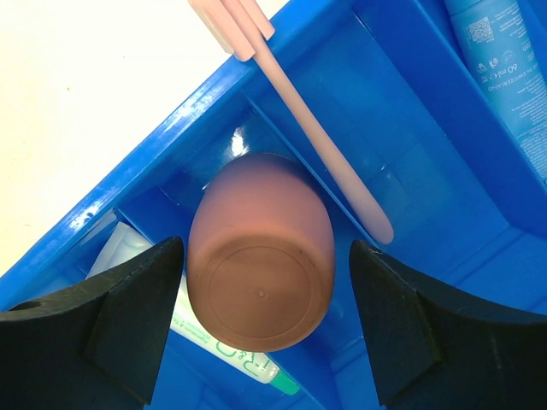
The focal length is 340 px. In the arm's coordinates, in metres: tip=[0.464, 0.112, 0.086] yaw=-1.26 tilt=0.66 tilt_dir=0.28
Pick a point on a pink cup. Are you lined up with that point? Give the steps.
Pink cup: pixel (261, 272)
Where the gripper would land if lowered straight down: (265, 246)
Gap right in the image ≈ -0.002 m
Gap up in the image ≈ 0.002 m
Image right, in the arm's axes = (cos(yaw), sin(yaw)) = (cos(-1.26), sin(-1.26)) = (0.306, -0.952)
Image up, in the arm's axes = (-sin(yaw), cos(yaw)) = (0.952, 0.306)
Move = gap right × image right + gap up × image up = -0.002 × (0.306, -0.952) + 0.002 × (0.952, 0.306) = (0.001, 0.003) m
New position = tip + move = (0.464, 0.112) + (0.001, 0.003) = (0.465, 0.115) m
Distance to move = √(0.001² + 0.003²) = 0.003 m
Lined up (within 0.02 m)? 0.003 < 0.02, so yes
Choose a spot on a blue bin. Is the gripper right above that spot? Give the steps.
Blue bin: pixel (155, 170)
Where the gripper would land if lowered straight down: (265, 246)
Gap right in the image ≈ -0.048 m
Gap up in the image ≈ 0.033 m
Image right, in the arm's axes = (cos(yaw), sin(yaw)) = (cos(-1.26), sin(-1.26)) = (0.306, -0.952)
Image up, in the arm's axes = (-sin(yaw), cos(yaw)) = (0.952, 0.306)
Move = gap right × image right + gap up × image up = -0.048 × (0.306, -0.952) + 0.033 × (0.952, 0.306) = (0.017, 0.056) m
New position = tip + move = (0.464, 0.112) + (0.017, 0.056) = (0.481, 0.168) m
Distance to move = √(0.017² + 0.056²) = 0.059 m
Lined up (within 0.02 m)? 0.059 ≥ 0.02, so no
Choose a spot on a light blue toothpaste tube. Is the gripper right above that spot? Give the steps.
Light blue toothpaste tube: pixel (500, 61)
Where the gripper would land if lowered straight down: (265, 246)
Gap right in the image ≈ 0.127 m
Gap up in the image ≈ 0.089 m
Image right, in the arm's axes = (cos(yaw), sin(yaw)) = (cos(-1.26), sin(-1.26)) = (0.306, -0.952)
Image up, in the arm's axes = (-sin(yaw), cos(yaw)) = (0.952, 0.306)
Move = gap right × image right + gap up × image up = 0.127 × (0.306, -0.952) + 0.089 × (0.952, 0.306) = (0.124, -0.094) m
New position = tip + move = (0.464, 0.112) + (0.124, -0.094) = (0.588, 0.018) m
Distance to move = √(0.124² + (-0.094)²) = 0.156 m
Lined up (within 0.02 m)? 0.156 ≥ 0.02, so no
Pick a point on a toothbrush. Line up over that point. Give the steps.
Toothbrush: pixel (325, 145)
Where the gripper would land if lowered straight down: (265, 246)
Gap right in the image ≈ 0.028 m
Gap up in the image ≈ 0.044 m
Image right, in the arm's axes = (cos(yaw), sin(yaw)) = (cos(-1.26), sin(-1.26)) = (0.306, -0.952)
Image up, in the arm's axes = (-sin(yaw), cos(yaw)) = (0.952, 0.306)
Move = gap right × image right + gap up × image up = 0.028 × (0.306, -0.952) + 0.044 × (0.952, 0.306) = (0.050, -0.013) m
New position = tip + move = (0.464, 0.112) + (0.050, -0.013) = (0.514, 0.099) m
Distance to move = √(0.050² + (-0.013)²) = 0.052 m
Lined up to begin with (within 0.02 m)? 0.052 ≥ 0.02, so no
